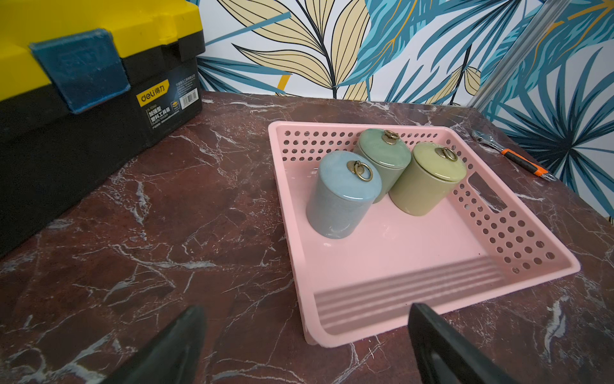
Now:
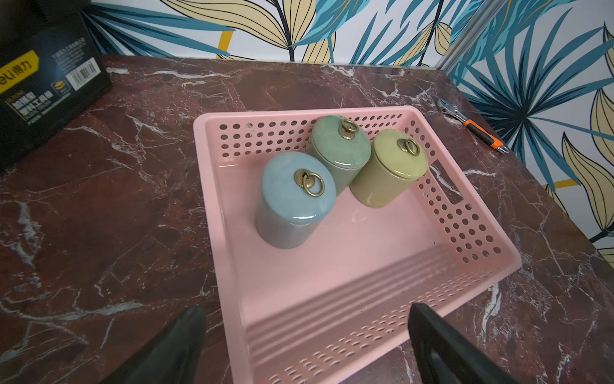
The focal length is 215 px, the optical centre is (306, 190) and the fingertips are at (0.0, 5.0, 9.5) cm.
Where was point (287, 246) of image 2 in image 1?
[335, 236]
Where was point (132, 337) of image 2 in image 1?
[207, 289]
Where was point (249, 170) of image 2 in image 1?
[302, 174]
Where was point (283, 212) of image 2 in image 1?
[337, 191]
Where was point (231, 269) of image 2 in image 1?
[300, 239]
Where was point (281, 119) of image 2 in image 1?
[332, 130]
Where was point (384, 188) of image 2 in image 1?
[424, 193]
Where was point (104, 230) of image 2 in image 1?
[191, 206]
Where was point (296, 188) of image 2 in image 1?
[349, 173]
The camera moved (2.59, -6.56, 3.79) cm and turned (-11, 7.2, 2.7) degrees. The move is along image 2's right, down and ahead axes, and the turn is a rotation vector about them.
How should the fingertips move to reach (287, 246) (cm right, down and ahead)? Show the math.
Same point in image 1: (335, 236)
Lens distortion: small
With the camera's turn undone = (335, 236) rotated by (11, -7.2, -2.7) degrees = (309, 193)
Disparity in y = 193 - 246 = -53 px
Pixels from centre = 193 - 190 = 3 px
Depth = (focal length × move down - pixels from centre × move ahead) / disparity = (215 × (-6.56) - 3 × 3.79) / (-53) = (-1410.4 - 11.37) / (-53) = -1421.77 / (-53) = 26.8 cm
Right of the camera ≈ -2.4 cm
Down from the camera ≈ 6.5 cm
From the fingertips = (right, down, depth) - fingertips = (-2.4, 6.5, 26.8) - (0.0, 5.0, 9.5) = (-2.4, 1.5, 17.3) cm
Would closing now pinch that exact spot? no
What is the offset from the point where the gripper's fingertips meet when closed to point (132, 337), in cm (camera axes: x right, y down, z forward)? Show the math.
Same point in image 1: (207, 289)
Lens distortion: small
With the camera's turn undone = (207, 289) rotated by (11, -7.2, -2.7) degrees = (184, 252)
Disparity in y = 252 - 337 = -85 px
Pixels from centre = 252 - 190 = 62 px
Depth = (focal length × move down - pixels from centre × move ahead) / disparity = (215 × (-6.56) - 62 × 3.79) / (-85) = (-1410.4 - 234.98) / (-85) = -1645.38 / (-85) = 19.4 cm
Right of the camera ≈ -15.7 cm
Down from the camera ≈ 12.4 cm
From the fingertips = (right, down, depth) - fingertips = (-15.7, 12.4, 19.4) - (0.0, 5.0, 9.5) = (-15.7, 7.4, 9.9) cm
Would closing now pinch that exact spot? no
